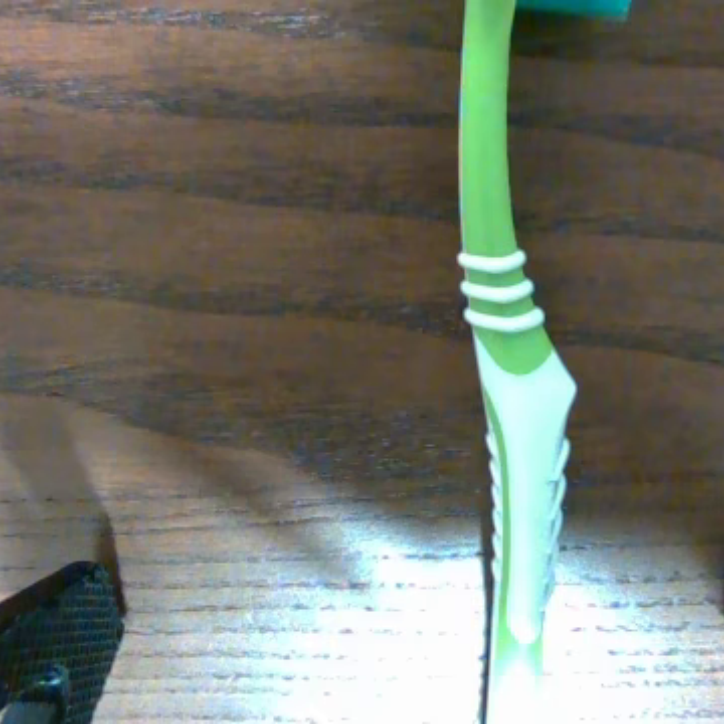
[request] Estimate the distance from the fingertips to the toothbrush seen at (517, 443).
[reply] 30 millimeters
